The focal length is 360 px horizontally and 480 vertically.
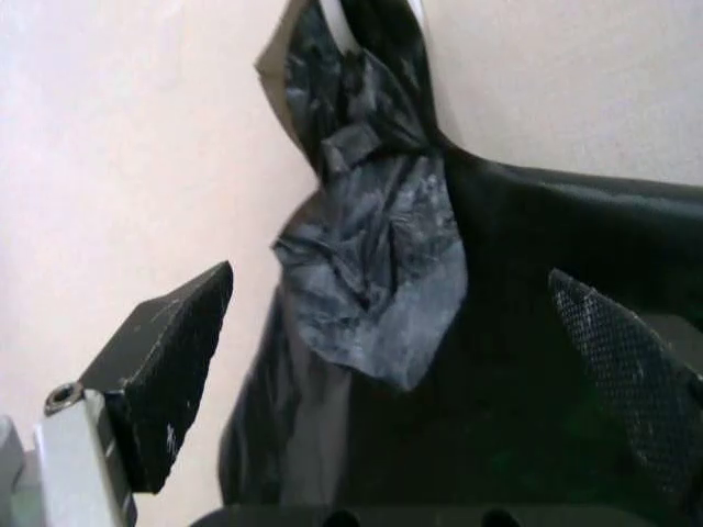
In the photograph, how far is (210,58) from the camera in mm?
192

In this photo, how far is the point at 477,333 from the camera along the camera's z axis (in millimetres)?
144

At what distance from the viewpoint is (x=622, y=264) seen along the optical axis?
0.386 ft

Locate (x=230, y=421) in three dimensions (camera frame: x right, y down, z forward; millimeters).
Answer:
(-76, 74, 226)

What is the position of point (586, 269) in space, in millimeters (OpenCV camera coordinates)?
(83, 1, 123)

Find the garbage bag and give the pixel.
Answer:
[374,286]

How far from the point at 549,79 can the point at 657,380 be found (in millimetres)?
95

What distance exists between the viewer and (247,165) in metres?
0.195

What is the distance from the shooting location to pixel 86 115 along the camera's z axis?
238 mm

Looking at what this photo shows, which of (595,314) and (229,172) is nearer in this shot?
(595,314)

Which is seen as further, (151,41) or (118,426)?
(151,41)

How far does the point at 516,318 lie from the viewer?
0.449 feet

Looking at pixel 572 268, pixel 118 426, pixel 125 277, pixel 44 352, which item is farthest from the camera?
pixel 44 352

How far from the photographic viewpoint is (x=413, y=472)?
0.162 meters

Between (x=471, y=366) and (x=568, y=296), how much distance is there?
45mm

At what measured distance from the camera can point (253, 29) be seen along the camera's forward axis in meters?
0.180

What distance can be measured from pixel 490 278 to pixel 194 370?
0.110 metres

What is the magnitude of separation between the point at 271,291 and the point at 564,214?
0.143m
